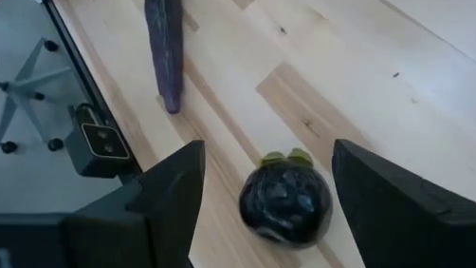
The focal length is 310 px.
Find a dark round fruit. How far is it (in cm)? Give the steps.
Pixel: (285, 203)
Edges: (251, 173), (329, 224)
Apparent size = sqrt((329 - 251)^2 + (224 - 173)^2) = 93 px
Real size: about 6.2 cm
Distance = focal length * real size / apparent size = 310 * 6.2 / 93 = 20.7 cm
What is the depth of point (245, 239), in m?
0.257
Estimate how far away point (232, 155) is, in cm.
28.2
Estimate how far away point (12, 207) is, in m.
1.805
